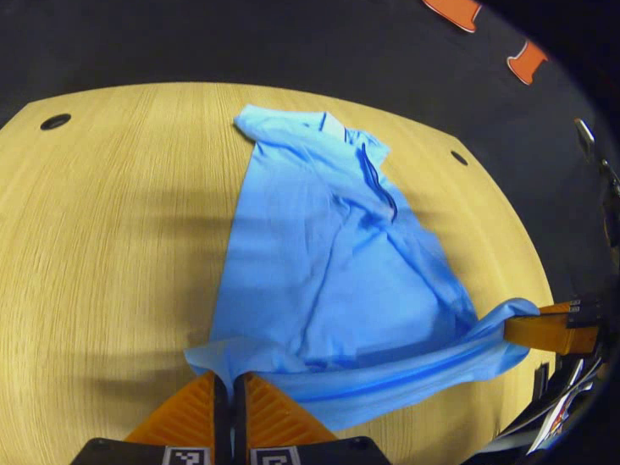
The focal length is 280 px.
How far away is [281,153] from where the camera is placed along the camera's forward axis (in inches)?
12.99

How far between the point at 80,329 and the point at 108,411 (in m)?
0.08

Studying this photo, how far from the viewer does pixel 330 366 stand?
0.604 ft

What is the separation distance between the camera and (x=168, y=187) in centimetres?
25.0

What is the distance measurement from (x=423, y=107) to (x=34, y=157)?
838 millimetres

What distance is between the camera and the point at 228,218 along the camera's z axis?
0.819ft

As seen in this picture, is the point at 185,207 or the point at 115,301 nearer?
the point at 115,301

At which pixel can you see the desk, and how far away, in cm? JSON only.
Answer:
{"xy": [43, 269], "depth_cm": 14.6}

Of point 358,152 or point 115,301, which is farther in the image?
point 358,152

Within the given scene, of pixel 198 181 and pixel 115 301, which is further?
pixel 198 181

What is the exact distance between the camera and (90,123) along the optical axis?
287mm

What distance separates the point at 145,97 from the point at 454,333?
605 millimetres

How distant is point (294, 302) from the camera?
0.697ft

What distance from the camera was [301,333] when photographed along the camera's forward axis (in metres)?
0.20

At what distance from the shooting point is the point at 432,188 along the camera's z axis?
0.43m

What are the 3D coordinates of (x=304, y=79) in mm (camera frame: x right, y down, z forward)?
(17, -383, 515)

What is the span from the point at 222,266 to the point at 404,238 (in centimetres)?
20.4

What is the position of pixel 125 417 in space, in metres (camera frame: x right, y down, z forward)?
(-0.115, 0.146, 0.111)
